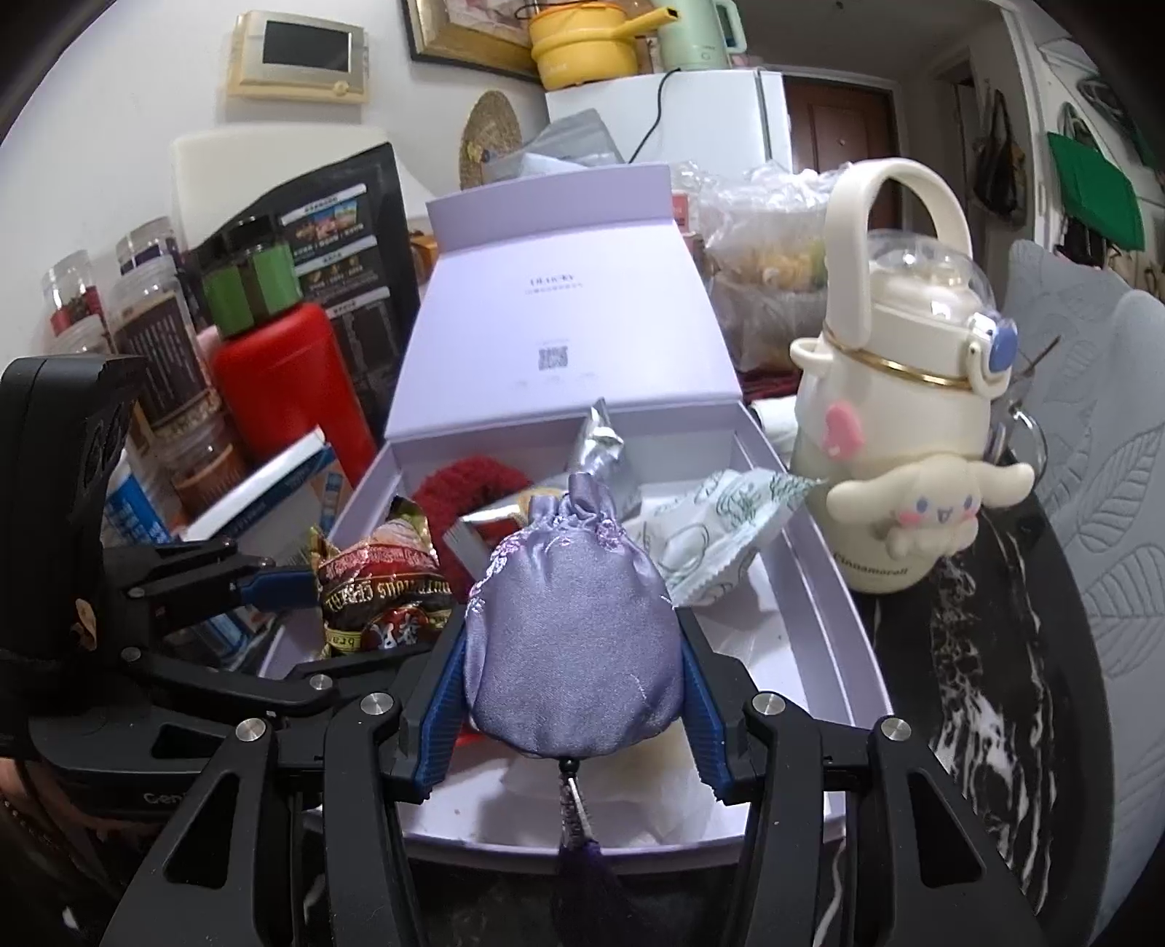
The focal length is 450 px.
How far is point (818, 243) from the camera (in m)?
0.298
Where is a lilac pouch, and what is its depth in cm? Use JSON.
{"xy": [572, 629], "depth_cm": 9.4}
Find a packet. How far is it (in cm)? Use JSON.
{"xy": [386, 593], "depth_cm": 13.3}
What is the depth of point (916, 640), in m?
0.162
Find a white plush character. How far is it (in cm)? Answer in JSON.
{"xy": [928, 501], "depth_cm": 12.5}
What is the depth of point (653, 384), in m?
0.255
